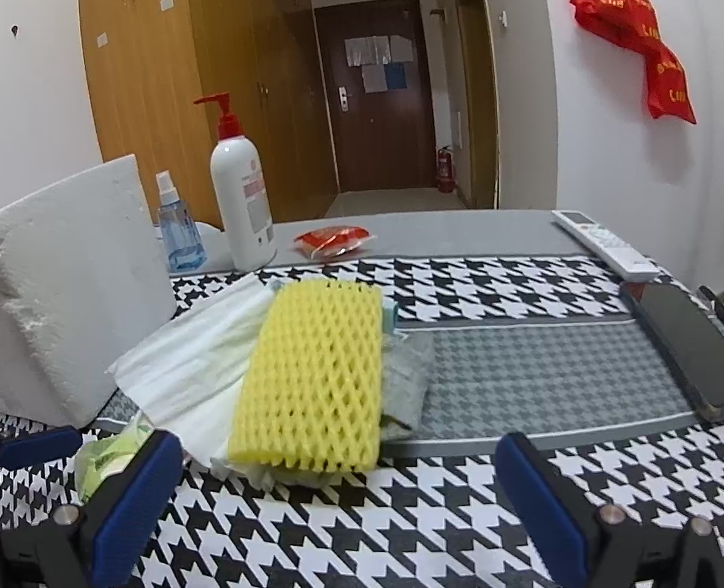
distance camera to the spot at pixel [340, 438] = 14.7cm
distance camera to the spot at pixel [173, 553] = 12.7cm
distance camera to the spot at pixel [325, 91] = 338.5cm
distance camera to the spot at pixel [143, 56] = 111.6cm
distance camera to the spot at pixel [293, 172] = 237.3cm
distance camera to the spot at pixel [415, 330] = 27.1cm
